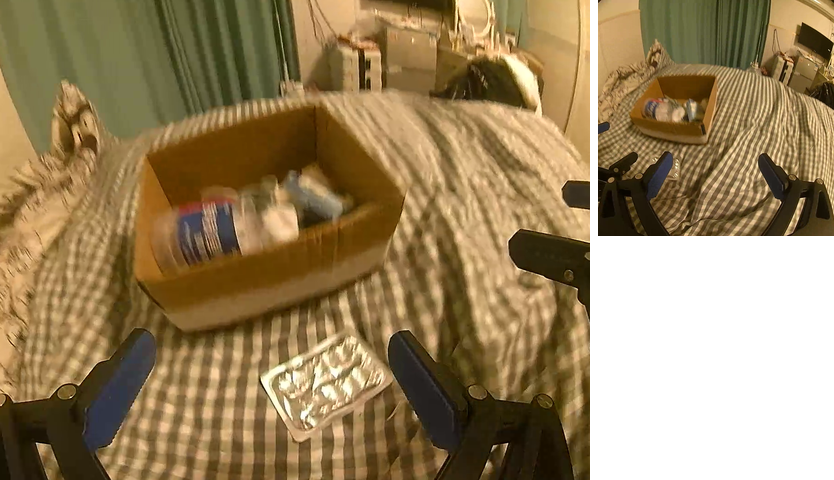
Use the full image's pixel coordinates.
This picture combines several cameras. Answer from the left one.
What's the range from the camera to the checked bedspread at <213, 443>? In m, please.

0.181m

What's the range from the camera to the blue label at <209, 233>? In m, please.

0.219m

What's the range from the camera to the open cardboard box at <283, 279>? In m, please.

0.221m

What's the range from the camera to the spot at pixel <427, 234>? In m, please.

0.276m

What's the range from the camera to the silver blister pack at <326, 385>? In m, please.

0.218m

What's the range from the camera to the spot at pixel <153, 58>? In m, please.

1.344m

